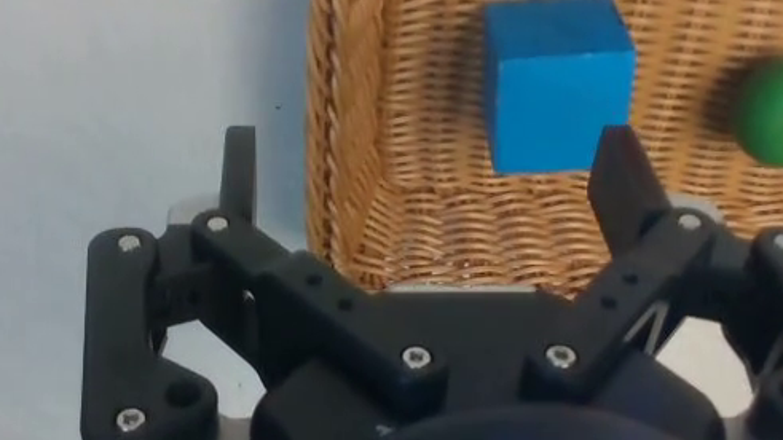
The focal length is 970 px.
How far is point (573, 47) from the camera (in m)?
0.35
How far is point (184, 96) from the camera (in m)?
0.44
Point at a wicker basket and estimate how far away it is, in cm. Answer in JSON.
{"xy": [340, 74], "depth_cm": 35.4}
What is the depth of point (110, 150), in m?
0.46
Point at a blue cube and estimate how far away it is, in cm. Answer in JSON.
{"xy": [560, 80], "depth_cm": 35.4}
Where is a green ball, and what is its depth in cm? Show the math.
Position in the image: (775, 109)
Opposite edges: (775, 59), (775, 165)
Size in the image = 165 - 59 = 106 px
Real size ≈ 4.2 cm
Depth = focal length × real size / size in the image = 970 × 4.2 / 106 = 38.4 cm
